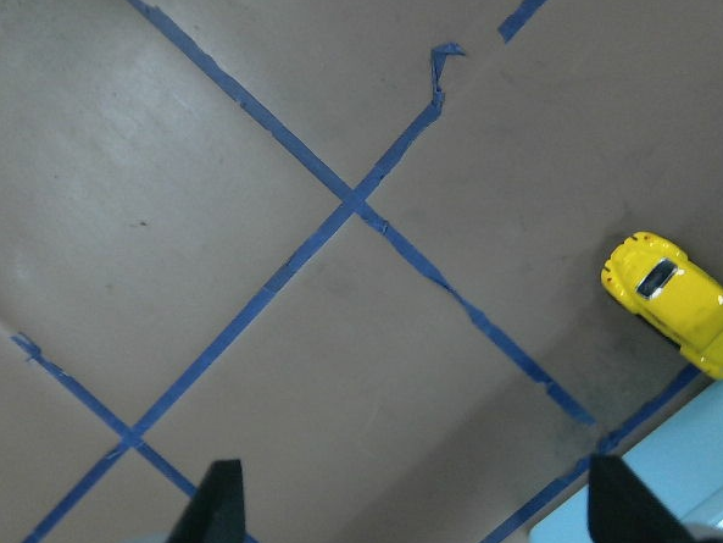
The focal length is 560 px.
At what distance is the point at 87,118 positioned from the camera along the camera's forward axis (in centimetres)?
37.9

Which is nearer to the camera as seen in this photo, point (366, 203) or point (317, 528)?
point (366, 203)

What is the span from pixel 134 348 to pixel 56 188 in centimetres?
12.3

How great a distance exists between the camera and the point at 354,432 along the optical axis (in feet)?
1.322

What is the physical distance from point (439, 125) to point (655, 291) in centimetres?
16.4

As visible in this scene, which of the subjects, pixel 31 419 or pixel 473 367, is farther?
pixel 31 419

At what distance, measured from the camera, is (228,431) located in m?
0.414

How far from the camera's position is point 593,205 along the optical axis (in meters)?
0.353

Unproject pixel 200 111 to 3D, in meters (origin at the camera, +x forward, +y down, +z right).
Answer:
(0.369, -0.104, -0.105)

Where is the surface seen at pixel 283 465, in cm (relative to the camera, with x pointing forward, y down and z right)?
(41.5, 14.1, -5.7)

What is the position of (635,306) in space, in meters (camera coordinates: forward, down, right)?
(0.341, 0.022, 0.168)

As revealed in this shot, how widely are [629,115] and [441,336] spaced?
0.182 m

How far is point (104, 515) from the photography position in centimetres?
44.2

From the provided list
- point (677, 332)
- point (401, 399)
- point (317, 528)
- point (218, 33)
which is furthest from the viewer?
point (317, 528)

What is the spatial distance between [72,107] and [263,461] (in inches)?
10.98

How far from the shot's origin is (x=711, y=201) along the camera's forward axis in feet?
1.132

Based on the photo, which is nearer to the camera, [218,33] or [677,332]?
[677,332]

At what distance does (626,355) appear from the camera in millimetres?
371

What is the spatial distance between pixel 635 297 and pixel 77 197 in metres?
0.370

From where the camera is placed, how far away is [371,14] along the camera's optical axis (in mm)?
344

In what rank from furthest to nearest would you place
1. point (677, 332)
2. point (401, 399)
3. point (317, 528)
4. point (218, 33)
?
point (317, 528) > point (401, 399) > point (218, 33) > point (677, 332)

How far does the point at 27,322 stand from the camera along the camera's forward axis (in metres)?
0.415

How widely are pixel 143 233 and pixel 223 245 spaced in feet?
0.187
